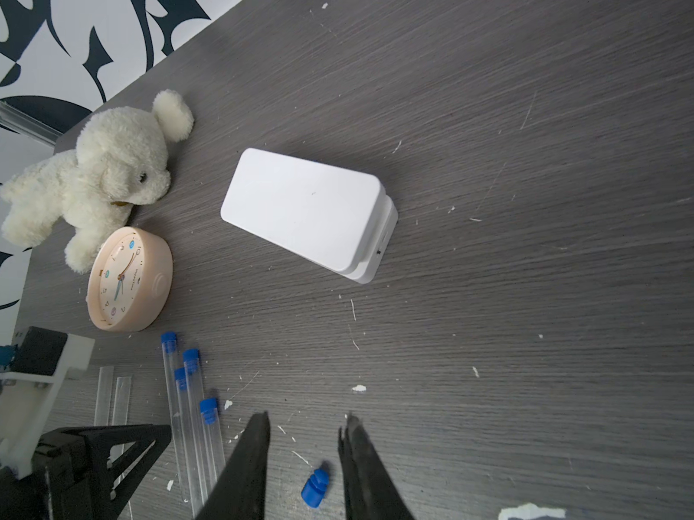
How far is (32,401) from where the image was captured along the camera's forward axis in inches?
7.20

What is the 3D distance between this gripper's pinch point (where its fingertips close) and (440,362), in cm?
13.8

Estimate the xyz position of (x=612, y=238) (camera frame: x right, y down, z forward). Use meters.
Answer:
(0.153, -0.012, 0.189)

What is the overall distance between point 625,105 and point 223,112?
1.277 ft

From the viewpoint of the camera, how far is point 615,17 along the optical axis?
0.214m

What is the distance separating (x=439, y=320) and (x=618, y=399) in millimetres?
95

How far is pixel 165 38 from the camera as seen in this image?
1.623 ft

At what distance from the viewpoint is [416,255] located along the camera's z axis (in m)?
0.232

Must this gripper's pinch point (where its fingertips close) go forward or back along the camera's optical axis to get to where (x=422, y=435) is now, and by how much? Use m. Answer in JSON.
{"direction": "forward", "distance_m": 0.110}

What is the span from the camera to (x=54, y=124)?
625 mm

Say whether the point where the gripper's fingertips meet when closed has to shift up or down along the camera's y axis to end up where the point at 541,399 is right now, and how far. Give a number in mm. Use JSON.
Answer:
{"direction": "down", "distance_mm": 25}

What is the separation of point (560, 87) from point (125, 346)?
0.502m

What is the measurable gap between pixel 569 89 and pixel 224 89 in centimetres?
37.6

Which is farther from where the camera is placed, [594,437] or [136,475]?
[136,475]

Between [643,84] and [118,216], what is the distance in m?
0.524

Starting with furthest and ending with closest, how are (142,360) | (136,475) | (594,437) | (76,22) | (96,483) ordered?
(76,22), (142,360), (136,475), (96,483), (594,437)

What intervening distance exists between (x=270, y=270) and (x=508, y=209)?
0.205 meters

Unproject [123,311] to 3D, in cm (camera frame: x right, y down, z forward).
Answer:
(-26.9, 5.8, 32.0)

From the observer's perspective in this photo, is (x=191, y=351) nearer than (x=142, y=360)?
Yes

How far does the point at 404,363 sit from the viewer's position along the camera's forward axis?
0.717ft

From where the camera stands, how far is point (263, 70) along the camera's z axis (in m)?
0.358

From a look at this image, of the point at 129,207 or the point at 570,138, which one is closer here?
the point at 570,138

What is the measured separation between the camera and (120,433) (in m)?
0.222

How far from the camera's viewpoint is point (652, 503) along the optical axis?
16.0 centimetres

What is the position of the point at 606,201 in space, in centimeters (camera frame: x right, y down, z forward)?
(15.3, -3.2, 19.3)

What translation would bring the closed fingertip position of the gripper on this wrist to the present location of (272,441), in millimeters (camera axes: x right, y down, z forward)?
(-56, 98, 155)

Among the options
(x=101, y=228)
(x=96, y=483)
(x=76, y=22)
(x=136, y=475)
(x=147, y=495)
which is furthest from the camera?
(x=76, y=22)
